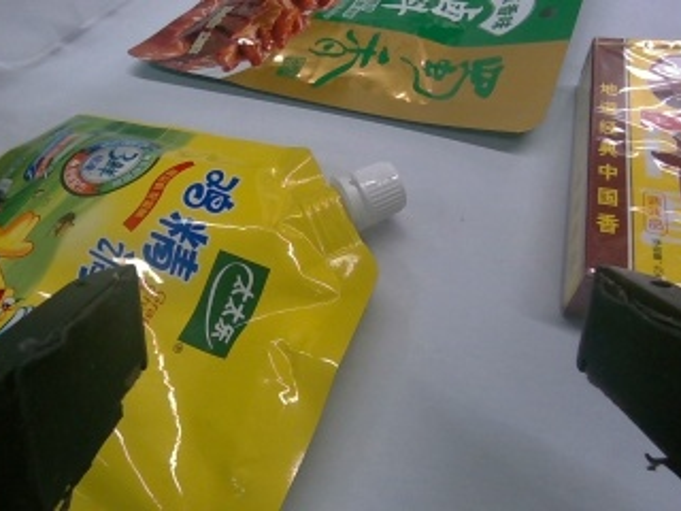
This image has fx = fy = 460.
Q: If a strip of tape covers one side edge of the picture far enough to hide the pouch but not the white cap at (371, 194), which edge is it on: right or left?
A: left
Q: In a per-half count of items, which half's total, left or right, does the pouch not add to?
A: right
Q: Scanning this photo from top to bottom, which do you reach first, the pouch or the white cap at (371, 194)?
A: the white cap
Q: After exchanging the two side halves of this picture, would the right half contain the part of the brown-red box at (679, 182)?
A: no
